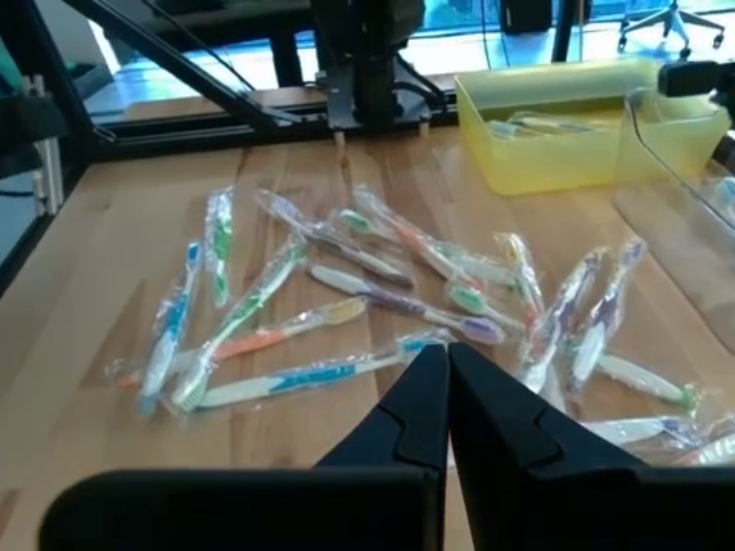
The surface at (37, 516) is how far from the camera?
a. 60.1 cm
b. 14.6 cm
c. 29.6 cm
c
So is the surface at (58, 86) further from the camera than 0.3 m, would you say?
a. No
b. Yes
b
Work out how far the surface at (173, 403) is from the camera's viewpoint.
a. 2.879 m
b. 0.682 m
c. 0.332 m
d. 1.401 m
c
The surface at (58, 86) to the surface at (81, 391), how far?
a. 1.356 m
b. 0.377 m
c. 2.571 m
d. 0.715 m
b
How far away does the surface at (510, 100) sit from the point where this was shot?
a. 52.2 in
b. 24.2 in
b
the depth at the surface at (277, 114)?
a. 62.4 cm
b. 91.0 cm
a
